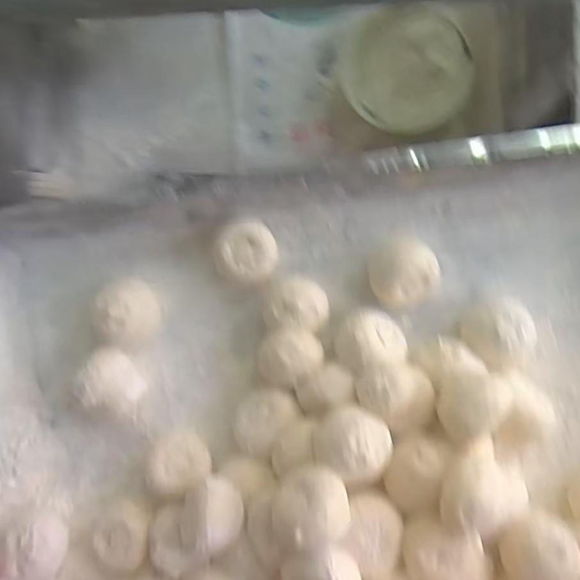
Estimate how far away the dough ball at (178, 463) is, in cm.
36.9
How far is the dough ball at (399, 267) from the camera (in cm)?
36.8
